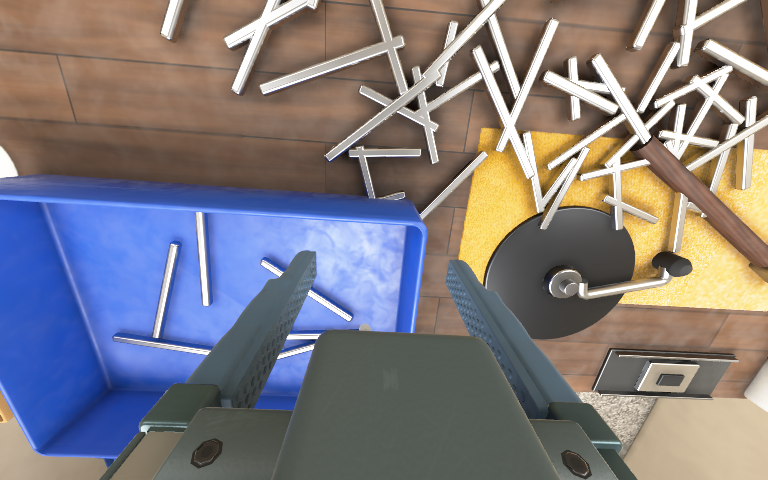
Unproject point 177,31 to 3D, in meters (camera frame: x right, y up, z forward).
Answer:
(-0.276, 0.279, 0.360)

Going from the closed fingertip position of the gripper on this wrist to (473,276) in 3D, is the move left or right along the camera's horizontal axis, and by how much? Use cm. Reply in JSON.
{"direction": "right", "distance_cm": 4.9}

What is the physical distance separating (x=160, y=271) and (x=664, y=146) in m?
0.862

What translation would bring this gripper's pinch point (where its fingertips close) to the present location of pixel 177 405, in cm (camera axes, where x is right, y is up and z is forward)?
(-4.7, -2.2, -10.5)

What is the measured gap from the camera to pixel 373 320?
20.92 inches

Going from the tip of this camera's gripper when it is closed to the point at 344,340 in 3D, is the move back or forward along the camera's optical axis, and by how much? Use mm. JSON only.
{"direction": "back", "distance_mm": 122}

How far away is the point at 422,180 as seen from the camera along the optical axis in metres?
0.449

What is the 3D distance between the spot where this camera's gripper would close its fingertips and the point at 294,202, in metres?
0.246

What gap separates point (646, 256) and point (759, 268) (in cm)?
20.4

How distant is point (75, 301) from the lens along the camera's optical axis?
0.500 m

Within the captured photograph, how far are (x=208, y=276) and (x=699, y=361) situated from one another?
3.352ft

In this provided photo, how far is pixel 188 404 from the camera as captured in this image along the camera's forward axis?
0.208ft

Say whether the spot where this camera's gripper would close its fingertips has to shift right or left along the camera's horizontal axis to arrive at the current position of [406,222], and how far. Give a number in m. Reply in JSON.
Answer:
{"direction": "right", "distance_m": 0.028}

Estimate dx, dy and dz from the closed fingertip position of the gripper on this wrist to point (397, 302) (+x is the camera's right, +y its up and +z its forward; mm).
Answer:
(27, -103, 350)

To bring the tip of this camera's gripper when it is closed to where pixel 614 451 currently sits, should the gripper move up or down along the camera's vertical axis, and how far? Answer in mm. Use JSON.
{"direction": "down", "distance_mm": 33}

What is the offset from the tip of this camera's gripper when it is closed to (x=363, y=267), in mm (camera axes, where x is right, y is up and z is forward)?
(-36, -33, 324)

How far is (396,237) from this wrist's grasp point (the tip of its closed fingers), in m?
0.306

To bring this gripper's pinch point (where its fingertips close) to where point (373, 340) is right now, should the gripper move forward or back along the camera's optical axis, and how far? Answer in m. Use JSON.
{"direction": "back", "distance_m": 0.122}

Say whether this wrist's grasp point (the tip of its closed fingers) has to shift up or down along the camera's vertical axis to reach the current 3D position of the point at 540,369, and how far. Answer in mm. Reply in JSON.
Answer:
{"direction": "down", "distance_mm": 24}

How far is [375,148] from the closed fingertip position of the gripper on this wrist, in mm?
291
